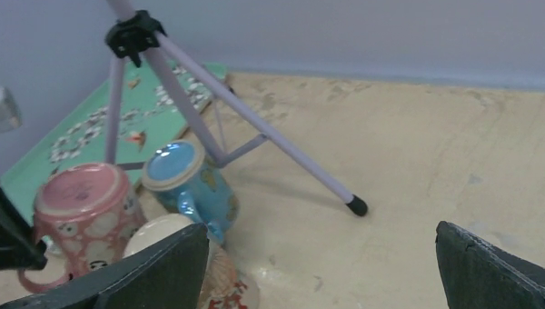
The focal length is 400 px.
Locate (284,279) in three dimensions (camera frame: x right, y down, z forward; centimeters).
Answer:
(1.5, 14.8, 46.2)

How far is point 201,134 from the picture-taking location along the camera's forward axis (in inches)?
21.16

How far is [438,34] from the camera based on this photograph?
1.915 ft

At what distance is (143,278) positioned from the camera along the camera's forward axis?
9.8 centimetres

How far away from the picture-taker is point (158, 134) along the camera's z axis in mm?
745

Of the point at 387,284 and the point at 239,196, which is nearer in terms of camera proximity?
the point at 387,284

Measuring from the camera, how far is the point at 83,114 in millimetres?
883

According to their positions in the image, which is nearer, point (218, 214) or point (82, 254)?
point (82, 254)

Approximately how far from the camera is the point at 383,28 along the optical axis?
0.62 metres

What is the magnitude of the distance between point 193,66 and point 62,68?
1.893ft

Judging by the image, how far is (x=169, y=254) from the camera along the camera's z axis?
11.4 cm

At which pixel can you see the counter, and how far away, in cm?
(477, 168), 47.4 cm

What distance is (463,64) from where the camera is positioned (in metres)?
0.59

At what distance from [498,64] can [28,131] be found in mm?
872

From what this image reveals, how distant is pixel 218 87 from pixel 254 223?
7.61 inches

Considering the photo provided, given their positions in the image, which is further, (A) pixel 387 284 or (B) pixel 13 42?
(B) pixel 13 42

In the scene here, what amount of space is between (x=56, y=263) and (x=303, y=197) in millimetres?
363

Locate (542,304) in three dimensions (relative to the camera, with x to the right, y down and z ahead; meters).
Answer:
(0.053, 0.029, 0.069)
